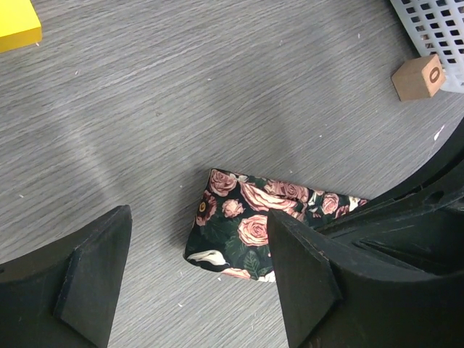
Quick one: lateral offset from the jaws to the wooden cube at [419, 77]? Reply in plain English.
The TCP must translate sideways to align with the wooden cube at [419, 77], by 20.5 centimetres to the right.
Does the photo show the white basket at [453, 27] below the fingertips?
No.
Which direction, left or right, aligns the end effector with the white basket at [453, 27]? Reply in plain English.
Relative to my fingers, the white basket at [453, 27] is on my right.
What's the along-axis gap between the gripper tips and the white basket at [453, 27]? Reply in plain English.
Depth-wise, along the approach, the white basket at [453, 27] lies in front of the fingers by 18.4 centimetres.
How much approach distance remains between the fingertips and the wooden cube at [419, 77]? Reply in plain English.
Measured along the approach axis, the fingertips are short of the wooden cube at [419, 77] by 17.1 centimetres.
